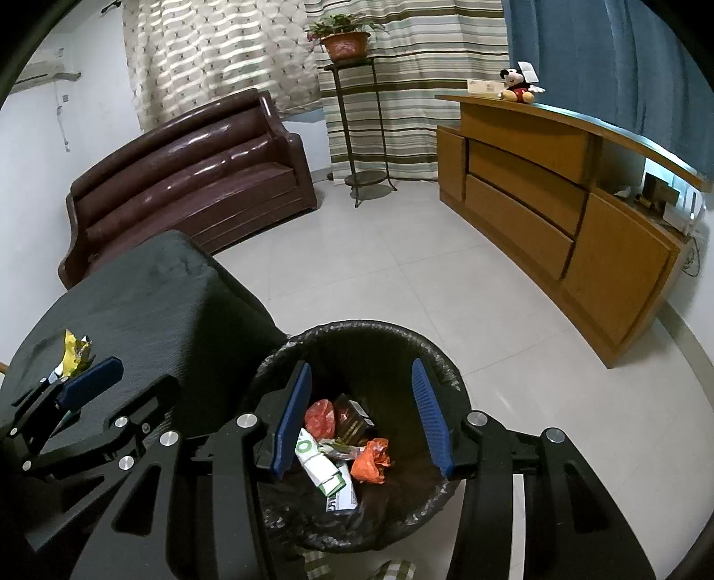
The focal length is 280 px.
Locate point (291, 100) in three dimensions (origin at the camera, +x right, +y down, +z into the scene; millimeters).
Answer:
(-532, -1525, 1631)

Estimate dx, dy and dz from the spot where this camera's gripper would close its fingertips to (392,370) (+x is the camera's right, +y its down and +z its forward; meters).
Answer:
(0.034, 0.042, 0.170)

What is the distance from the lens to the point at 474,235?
1.253m

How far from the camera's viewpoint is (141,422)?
0.262 ft

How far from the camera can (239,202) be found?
143.6 cm

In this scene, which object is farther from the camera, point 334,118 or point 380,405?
point 334,118

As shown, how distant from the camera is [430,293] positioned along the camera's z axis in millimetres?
1022

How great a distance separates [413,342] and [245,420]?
213 mm

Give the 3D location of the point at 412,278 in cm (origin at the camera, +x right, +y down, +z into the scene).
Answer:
(20.6, -9.1, 110.7)

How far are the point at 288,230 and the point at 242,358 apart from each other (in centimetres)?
143.4

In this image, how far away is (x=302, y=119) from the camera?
1773 mm

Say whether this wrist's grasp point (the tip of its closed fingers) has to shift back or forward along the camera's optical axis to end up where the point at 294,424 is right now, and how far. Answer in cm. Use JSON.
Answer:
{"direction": "back", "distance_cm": 4.7}

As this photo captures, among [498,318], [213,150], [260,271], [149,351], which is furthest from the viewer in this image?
[213,150]

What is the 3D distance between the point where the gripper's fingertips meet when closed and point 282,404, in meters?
0.053

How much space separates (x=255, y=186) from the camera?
143.4cm

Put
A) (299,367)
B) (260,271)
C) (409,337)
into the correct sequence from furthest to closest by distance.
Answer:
(260,271) > (409,337) > (299,367)

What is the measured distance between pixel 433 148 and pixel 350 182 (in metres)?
0.630

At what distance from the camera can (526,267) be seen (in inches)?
38.19

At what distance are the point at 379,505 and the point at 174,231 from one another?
0.557 meters

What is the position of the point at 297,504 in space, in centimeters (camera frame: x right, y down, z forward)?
(-6.1, 19.7, 20.5)

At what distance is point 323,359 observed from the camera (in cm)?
31.8

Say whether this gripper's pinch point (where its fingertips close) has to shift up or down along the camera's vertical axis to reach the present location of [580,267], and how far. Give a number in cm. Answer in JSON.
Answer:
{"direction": "up", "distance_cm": 13.9}

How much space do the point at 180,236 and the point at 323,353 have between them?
0.366m

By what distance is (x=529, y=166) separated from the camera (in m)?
0.725

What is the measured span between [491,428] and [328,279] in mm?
1138

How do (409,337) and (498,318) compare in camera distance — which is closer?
(409,337)

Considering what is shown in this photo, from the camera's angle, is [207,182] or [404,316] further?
[207,182]
